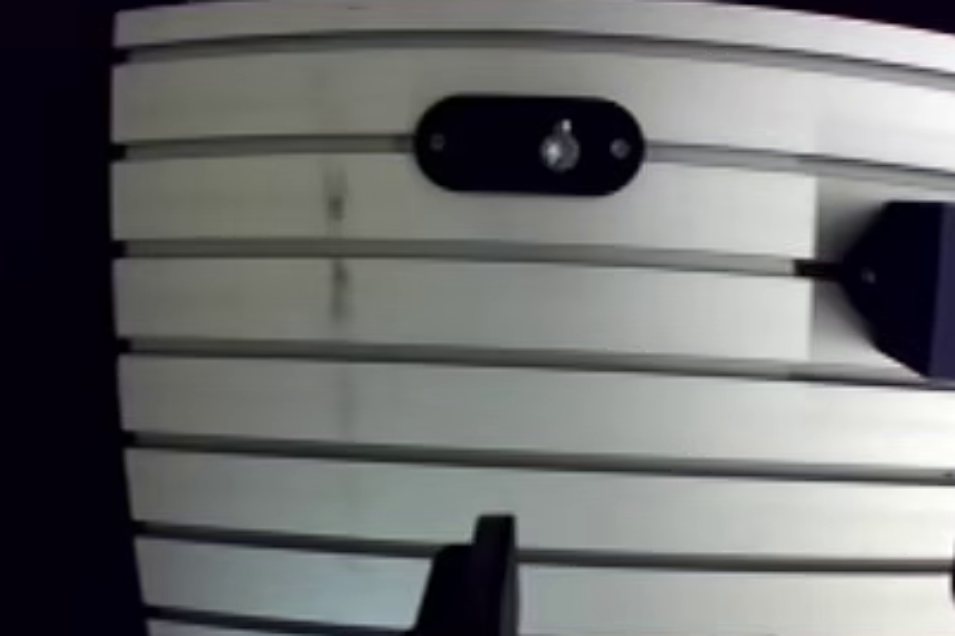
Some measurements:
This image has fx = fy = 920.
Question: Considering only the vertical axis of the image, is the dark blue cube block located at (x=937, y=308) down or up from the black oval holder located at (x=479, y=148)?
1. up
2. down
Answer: 2

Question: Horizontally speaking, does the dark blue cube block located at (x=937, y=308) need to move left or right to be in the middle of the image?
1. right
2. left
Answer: 2

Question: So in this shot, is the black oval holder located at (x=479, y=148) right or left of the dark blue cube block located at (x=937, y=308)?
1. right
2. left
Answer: 2

